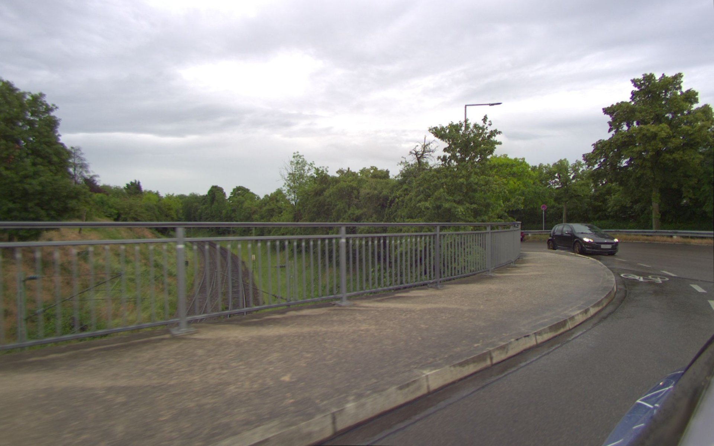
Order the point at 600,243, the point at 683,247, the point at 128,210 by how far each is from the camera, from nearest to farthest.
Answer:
the point at 600,243
the point at 683,247
the point at 128,210

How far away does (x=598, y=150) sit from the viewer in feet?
86.0

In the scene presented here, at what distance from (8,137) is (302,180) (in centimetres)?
3159

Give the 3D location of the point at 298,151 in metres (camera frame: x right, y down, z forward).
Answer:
(-7.65, -9.23, 52.35)

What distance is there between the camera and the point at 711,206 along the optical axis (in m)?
22.8

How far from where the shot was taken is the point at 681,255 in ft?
50.0

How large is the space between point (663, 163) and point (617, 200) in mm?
6015

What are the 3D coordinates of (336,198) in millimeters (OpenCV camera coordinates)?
(-1260, -1561, 29486)

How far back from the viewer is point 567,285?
733 cm

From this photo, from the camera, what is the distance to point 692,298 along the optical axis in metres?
7.13

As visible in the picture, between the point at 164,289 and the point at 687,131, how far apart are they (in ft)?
159

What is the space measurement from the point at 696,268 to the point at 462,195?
24.4 ft

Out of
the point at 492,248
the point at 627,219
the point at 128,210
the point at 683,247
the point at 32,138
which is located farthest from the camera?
the point at 128,210

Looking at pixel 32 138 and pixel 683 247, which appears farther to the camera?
pixel 32 138

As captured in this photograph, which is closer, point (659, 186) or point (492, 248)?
point (492, 248)

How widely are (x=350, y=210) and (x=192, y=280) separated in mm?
37600

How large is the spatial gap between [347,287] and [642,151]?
2140cm

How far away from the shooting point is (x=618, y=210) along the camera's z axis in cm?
3088

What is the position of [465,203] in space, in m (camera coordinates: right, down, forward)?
(4.57, -0.59, 14.96)

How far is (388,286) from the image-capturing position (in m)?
19.1

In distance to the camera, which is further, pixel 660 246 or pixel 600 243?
pixel 660 246

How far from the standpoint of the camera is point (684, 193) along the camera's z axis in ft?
86.6

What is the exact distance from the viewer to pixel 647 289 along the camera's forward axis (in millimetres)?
8003
